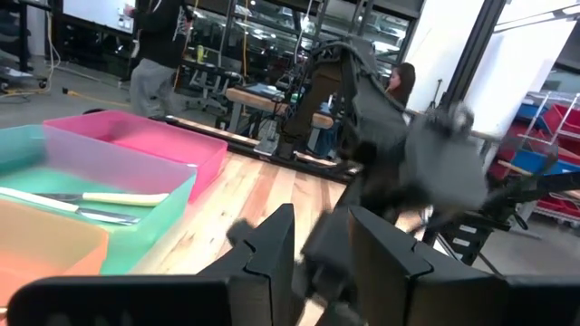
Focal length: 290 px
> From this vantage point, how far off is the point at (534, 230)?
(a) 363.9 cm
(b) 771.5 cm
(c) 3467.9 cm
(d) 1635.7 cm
a
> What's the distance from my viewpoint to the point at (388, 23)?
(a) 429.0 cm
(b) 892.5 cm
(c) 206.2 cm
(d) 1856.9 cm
a
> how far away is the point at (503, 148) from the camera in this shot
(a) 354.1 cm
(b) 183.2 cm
a
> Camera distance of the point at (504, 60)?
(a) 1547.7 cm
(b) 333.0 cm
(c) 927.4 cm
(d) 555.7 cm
b
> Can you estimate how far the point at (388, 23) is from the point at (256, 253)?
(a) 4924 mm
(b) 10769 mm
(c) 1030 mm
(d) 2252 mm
a
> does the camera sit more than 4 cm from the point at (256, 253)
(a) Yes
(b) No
a
